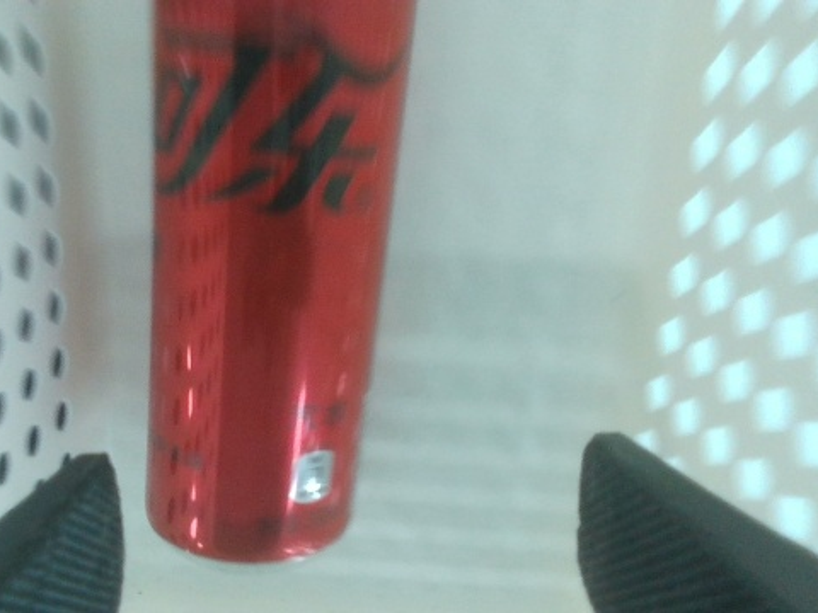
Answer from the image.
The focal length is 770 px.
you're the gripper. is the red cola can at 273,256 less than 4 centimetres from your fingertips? no
